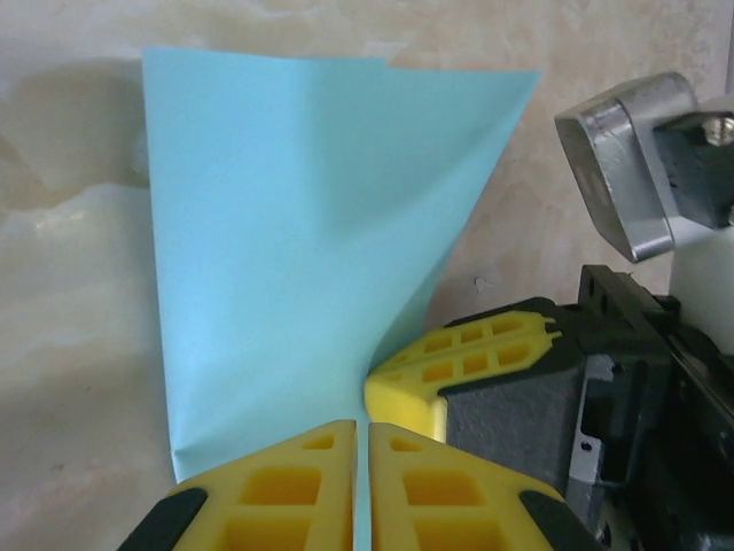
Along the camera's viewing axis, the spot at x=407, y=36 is 6 in out.
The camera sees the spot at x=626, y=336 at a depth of 5 in.
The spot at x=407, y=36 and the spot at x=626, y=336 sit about 5 in from each other.
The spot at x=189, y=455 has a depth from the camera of 5 in.
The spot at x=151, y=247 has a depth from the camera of 4 in.
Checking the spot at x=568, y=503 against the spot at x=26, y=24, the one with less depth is the spot at x=26, y=24.
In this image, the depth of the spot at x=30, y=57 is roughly 3 in.
